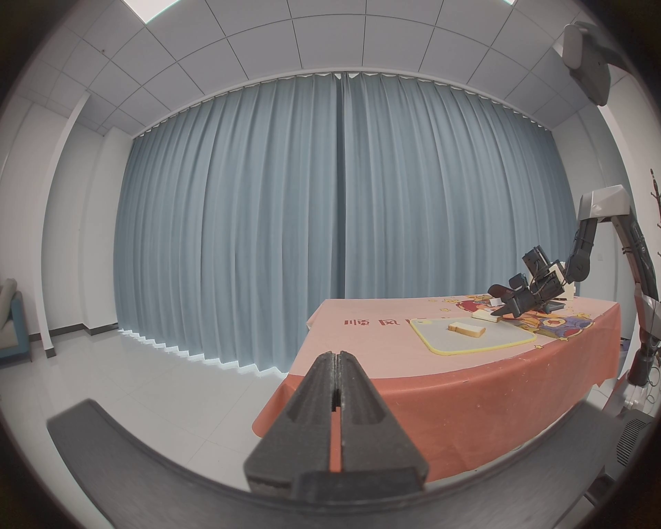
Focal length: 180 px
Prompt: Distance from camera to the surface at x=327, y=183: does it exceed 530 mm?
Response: yep

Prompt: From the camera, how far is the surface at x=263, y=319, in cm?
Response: 134.6 cm

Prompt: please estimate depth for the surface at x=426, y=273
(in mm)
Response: 1230 mm

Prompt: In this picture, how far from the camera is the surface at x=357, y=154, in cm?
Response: 125.3 cm

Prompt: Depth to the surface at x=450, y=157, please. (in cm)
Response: 120.9 cm

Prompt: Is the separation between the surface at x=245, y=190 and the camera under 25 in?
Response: nope

